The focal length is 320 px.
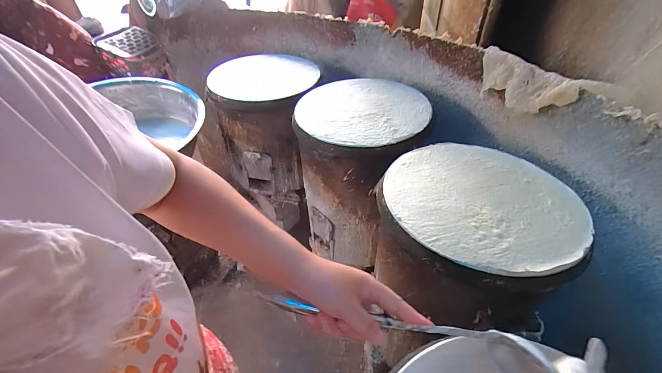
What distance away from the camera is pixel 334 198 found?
0.913 m

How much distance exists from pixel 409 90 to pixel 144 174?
85.3cm

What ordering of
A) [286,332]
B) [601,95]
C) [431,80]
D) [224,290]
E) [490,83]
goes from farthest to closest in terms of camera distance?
[224,290]
[286,332]
[431,80]
[490,83]
[601,95]

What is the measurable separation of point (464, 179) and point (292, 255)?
1.531 feet

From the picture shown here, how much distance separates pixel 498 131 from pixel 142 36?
2212 mm

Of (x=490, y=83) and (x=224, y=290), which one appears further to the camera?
(x=224, y=290)

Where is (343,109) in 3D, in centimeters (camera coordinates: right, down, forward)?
(3.5, -21.0, 87.7)

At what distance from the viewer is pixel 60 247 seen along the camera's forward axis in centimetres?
13.7

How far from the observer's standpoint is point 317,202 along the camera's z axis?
98.8cm

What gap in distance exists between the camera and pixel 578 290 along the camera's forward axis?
0.755 meters

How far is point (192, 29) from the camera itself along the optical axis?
1.380m

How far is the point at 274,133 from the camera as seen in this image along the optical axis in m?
1.069

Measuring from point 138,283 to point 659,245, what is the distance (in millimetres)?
845

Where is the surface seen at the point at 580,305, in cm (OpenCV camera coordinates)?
(58.3, 27.8, 75.1)

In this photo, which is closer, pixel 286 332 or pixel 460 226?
pixel 460 226

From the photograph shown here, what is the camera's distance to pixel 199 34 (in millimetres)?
1382

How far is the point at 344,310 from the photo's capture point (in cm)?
32.4

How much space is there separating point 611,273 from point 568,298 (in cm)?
11.6

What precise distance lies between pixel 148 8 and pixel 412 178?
7.419ft

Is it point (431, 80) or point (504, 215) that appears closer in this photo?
point (504, 215)

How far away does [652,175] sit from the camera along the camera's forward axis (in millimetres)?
607

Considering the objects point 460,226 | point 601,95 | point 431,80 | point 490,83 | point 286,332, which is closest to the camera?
point 460,226

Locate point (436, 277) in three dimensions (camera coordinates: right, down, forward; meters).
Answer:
(0.178, 0.154, 0.543)
